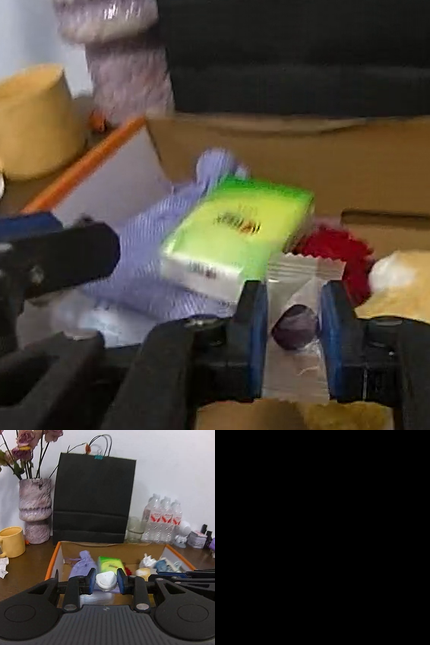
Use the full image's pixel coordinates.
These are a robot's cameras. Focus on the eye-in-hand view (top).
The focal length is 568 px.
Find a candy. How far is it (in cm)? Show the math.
Location: (296, 324)
Edge pixels: (279, 346), (313, 312)
Size in pixels = sqrt((313 - 279)^2 + (346 - 312)^2) = 48 px
True size ≈ 1.1 cm
Distance from the camera = focal length * true size / size in pixels = 568 * 1.1 / 48 = 13.0 cm
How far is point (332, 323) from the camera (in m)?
0.109
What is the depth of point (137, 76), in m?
0.516
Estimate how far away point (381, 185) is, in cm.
32.9
